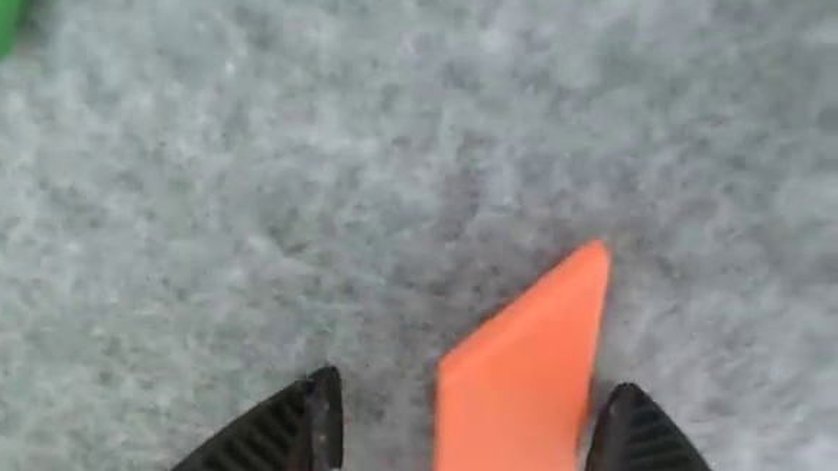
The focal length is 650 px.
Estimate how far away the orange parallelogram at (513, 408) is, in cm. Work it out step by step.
True size ≈ 2.7 cm
Edges: (437, 397), (584, 420)
Size in the image = √((584 − 437)² + (420 − 397)²) = 149 px
Depth = focal length × true size ÷ size in the image = 650 × 2.7 ÷ 149 = 11.8 cm
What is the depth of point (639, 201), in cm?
10.7
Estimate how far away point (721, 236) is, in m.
0.111
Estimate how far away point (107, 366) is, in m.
0.111
